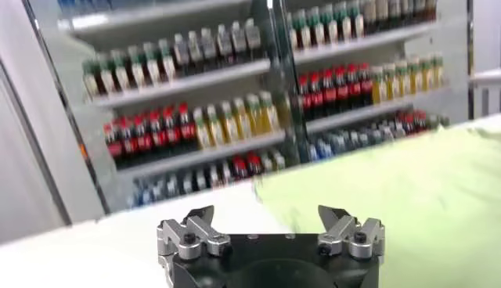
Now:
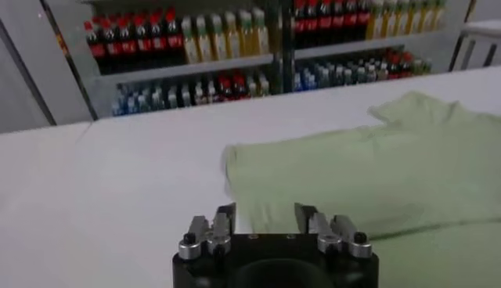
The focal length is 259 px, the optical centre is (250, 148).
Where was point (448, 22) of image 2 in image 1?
[451, 77]
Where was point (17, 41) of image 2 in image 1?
[47, 152]
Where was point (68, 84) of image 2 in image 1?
[88, 185]
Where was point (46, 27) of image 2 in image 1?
[73, 136]
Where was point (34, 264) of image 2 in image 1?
out of view
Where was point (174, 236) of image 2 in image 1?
out of view
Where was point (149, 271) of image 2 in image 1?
out of view
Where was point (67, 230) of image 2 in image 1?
out of view
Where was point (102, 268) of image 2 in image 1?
out of view
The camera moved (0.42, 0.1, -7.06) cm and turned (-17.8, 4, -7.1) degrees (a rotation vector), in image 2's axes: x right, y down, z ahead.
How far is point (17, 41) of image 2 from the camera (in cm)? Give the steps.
Match in image 1: (47, 152)
Lens distortion: small
Without the rotation = (47, 152) rotated by (17.8, -4, 7.1) degrees = (8, 37)
Parallax in x = 8 - 17 = -9 px, too small to triangulate
Depth ~ 163.0 cm
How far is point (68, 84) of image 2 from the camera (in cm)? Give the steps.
Match in image 1: (88, 185)
Lens distortion: small
Without the rotation = (88, 185) rotated by (17.8, -4, 7.1) degrees = (60, 81)
Parallax in x = 60 - 68 = -8 px, too small to triangulate
Depth ~ 181.3 cm
